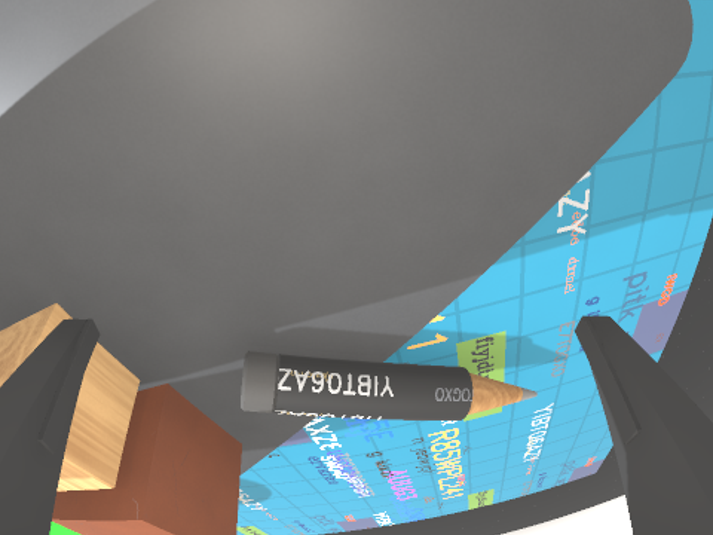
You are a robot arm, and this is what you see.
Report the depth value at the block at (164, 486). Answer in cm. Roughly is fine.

12 cm.

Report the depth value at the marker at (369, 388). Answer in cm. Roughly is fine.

13 cm.

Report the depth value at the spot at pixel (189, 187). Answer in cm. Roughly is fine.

9 cm.

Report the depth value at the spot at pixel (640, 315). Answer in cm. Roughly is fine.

14 cm.

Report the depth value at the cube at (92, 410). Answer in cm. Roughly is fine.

11 cm.

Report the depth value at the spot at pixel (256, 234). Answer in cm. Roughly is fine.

10 cm.

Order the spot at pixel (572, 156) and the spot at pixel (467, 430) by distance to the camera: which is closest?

The spot at pixel (572, 156).

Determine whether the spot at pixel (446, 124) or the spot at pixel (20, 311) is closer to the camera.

The spot at pixel (446, 124).

